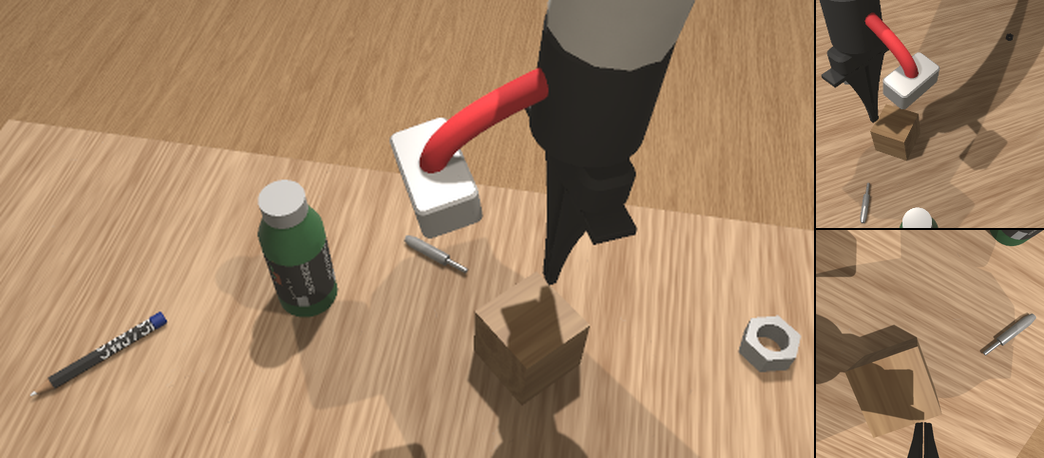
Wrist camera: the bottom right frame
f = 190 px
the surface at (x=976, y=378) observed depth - 18.9 cm.
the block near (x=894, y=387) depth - 13.1 cm.
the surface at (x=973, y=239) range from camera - 16.9 cm.
